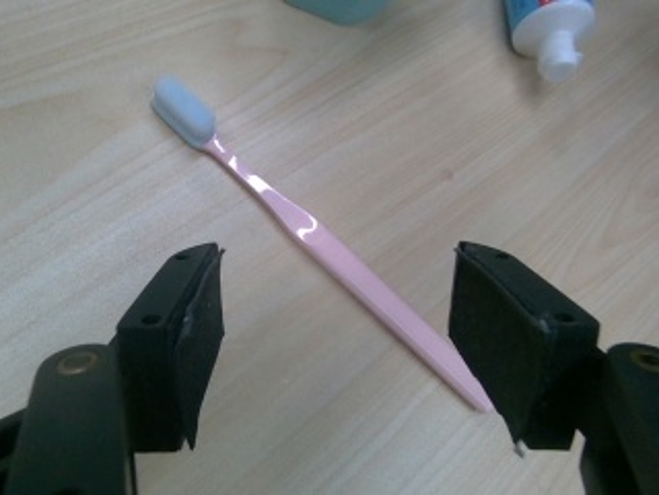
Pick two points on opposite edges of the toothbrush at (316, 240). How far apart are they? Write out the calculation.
True size ≈ 19.0 cm
Opposite edges: (155, 85), (493, 411)
Size in the image = sqrt((493 - 155)^2 + (411 - 85)^2) = 470 px
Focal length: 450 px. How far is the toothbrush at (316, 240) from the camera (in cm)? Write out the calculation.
Depth = focal length * true size / size in the image = 450 * 19.0 / 470 = 18.2 cm
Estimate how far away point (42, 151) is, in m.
0.16
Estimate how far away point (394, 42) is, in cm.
22.2
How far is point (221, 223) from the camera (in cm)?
17.4
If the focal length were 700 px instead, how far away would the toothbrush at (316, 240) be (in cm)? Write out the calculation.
Depth = focal length * true size / size in the image = 700 * 19.0 / 470 = 28.3 cm
